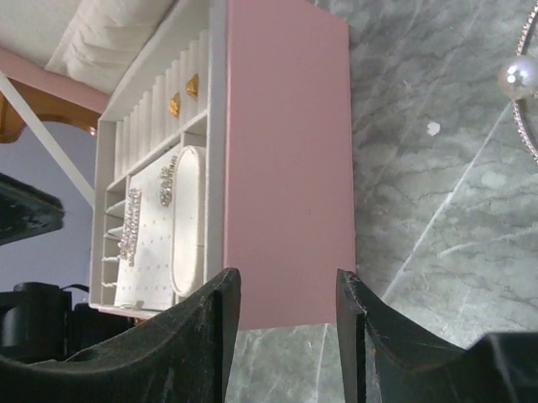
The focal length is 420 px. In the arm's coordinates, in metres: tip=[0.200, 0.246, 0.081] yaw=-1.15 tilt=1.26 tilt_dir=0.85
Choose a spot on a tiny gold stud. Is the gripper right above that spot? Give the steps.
Tiny gold stud: pixel (175, 98)
Where the gripper would land: (416, 286)
Gap right in the image ≈ -0.118 m
Gap up in the image ≈ 0.118 m
Image right, in the arm's axes = (cos(yaw), sin(yaw)) = (cos(-1.15), sin(-1.15)) = (0.408, -0.913)
Image up, in the arm's axes = (-sin(yaw), cos(yaw)) = (0.913, 0.408)
Move = gap right * image right + gap up * image up = -0.118 * (0.408, -0.913) + 0.118 * (0.913, 0.408) = (0.060, 0.156) m
Goal = tip + move = (0.200, 0.246) + (0.060, 0.156) = (0.260, 0.402) m
Distance to move = sqrt(0.060^2 + 0.156^2) = 0.167 m
Lined up (within 0.02 m)? 0.167 >= 0.02, so no
